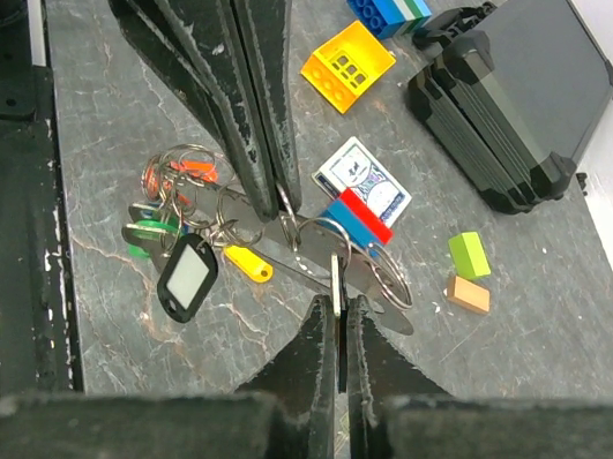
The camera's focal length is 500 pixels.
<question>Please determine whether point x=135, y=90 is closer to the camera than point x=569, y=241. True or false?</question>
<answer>True.</answer>
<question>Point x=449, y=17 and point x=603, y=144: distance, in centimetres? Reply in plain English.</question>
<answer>Around 31.4 cm.</answer>
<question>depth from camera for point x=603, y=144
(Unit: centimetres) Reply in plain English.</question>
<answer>The depth is 74.2 cm.</answer>
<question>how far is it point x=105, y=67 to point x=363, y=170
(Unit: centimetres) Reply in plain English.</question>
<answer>About 24.7 cm, straight-line.</answer>
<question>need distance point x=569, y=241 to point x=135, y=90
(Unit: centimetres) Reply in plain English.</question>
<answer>It's about 57.7 cm.</answer>
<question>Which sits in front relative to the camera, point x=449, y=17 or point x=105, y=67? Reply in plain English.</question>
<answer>Point x=105, y=67.</answer>
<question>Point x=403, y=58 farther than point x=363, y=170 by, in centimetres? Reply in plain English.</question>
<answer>Point x=403, y=58 sits 13.5 cm further back.</answer>
